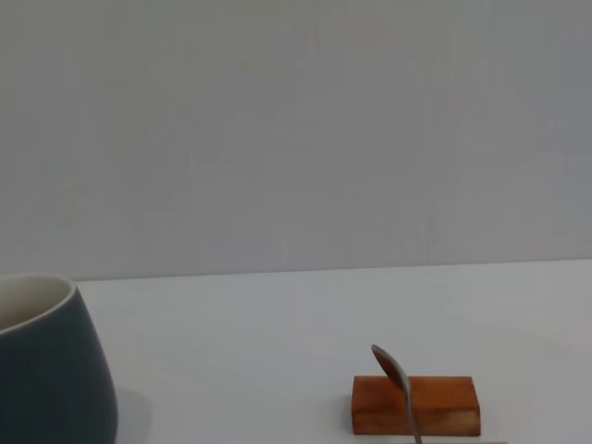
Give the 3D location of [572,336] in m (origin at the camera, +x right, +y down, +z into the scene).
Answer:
(0.169, 0.071, 0.355)

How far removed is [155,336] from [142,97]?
0.629 ft

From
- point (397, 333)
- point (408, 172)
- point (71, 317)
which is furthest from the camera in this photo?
point (408, 172)

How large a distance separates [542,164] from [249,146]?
0.238m

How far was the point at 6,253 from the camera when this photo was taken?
513mm

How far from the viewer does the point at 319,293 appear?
449mm

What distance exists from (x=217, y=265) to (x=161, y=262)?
0.051 meters

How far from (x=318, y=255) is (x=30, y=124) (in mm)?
265

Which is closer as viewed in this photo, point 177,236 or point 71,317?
point 71,317

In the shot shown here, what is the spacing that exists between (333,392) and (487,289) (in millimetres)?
178

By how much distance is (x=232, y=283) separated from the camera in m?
0.487

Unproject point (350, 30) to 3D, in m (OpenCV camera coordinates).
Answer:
(0.036, -0.147, 0.428)

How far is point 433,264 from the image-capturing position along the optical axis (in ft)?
1.608

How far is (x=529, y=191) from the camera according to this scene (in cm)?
46.3

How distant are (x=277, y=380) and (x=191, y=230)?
0.668ft

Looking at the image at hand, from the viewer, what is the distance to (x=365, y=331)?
38.1 cm

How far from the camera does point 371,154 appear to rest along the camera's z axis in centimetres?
46.1

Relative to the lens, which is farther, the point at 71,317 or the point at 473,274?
the point at 473,274

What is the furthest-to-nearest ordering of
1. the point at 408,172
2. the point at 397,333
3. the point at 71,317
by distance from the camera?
the point at 408,172
the point at 397,333
the point at 71,317

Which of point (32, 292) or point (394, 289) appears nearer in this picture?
point (32, 292)

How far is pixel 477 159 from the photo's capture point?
0.457 metres

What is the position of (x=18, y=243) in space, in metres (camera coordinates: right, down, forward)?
(-0.255, 0.018, 0.508)

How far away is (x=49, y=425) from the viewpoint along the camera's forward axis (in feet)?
0.756
